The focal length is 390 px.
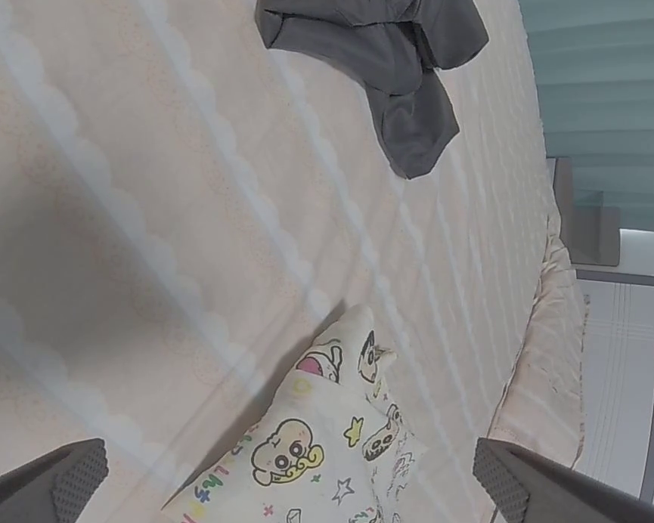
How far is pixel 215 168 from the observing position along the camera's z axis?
21.6cm

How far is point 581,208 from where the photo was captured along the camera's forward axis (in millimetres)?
1625

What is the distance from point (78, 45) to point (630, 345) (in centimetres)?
161.5

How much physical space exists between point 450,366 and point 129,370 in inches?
18.45

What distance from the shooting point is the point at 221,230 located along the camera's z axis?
0.730 ft

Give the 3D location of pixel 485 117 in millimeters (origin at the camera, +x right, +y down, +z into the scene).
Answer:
(269, -240, 617)

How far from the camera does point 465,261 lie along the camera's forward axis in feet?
1.81

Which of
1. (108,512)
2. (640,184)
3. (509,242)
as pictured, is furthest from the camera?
(640,184)

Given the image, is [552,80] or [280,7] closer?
[280,7]

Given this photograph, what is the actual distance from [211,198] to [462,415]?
58.7 cm

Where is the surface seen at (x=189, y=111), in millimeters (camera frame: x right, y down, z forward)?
(-75, -83, 199)

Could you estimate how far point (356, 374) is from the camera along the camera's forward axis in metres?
0.27

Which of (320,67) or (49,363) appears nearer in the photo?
(49,363)

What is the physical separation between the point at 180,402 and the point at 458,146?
46.2 cm

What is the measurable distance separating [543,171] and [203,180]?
1.24m

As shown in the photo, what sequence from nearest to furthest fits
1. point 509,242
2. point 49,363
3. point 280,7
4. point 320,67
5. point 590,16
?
point 49,363 < point 280,7 < point 320,67 < point 509,242 < point 590,16

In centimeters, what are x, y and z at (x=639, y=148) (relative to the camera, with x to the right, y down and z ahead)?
(124.8, -44.0, 130.4)

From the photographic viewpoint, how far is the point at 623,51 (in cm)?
107.0

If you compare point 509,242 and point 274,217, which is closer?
point 274,217

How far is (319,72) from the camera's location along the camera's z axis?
282 mm

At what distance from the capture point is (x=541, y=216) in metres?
1.09

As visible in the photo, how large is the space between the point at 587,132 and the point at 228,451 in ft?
5.67

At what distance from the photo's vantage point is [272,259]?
0.841 feet
